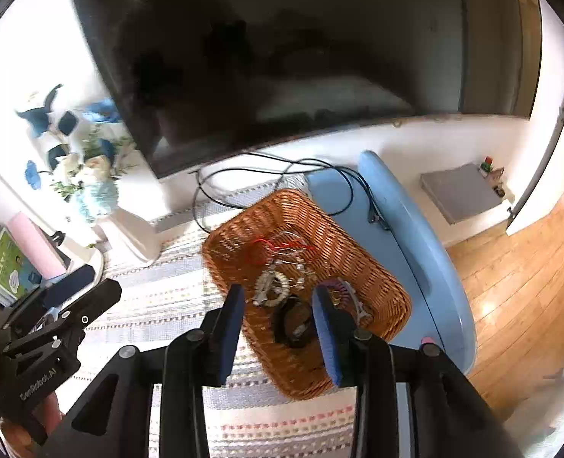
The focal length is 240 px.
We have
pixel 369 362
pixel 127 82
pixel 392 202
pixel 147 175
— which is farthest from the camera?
pixel 147 175

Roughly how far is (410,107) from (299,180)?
28.0cm

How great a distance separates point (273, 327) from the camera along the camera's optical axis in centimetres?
30.8

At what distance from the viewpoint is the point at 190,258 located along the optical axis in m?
0.44

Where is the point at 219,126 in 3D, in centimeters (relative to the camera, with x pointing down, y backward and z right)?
(-14.1, -29.3, -8.5)

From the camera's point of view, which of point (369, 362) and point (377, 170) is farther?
point (377, 170)

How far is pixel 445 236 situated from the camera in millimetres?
1021

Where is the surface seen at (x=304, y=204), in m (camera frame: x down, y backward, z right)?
(-0.041, -0.387, 0.038)

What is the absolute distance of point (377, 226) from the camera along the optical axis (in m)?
0.41

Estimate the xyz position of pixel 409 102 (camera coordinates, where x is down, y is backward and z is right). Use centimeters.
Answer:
(-20.9, -30.6, 21.1)

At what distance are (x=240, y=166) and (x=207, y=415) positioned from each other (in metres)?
0.47

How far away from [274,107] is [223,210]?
266 millimetres

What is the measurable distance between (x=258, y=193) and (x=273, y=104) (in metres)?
0.24

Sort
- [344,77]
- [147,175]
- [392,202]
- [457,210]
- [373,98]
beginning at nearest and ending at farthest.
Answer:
1. [344,77]
2. [373,98]
3. [392,202]
4. [147,175]
5. [457,210]

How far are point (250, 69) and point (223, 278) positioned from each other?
0.951 ft

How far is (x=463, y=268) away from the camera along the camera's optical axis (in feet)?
3.61

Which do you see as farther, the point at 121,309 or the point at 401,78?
the point at 121,309

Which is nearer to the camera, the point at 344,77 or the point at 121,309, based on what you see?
the point at 344,77

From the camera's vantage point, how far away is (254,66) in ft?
0.78

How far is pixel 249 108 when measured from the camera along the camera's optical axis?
28.3 centimetres

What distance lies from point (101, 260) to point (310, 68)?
621 millimetres

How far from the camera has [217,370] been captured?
0.07 meters

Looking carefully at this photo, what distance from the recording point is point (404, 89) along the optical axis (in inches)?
11.25
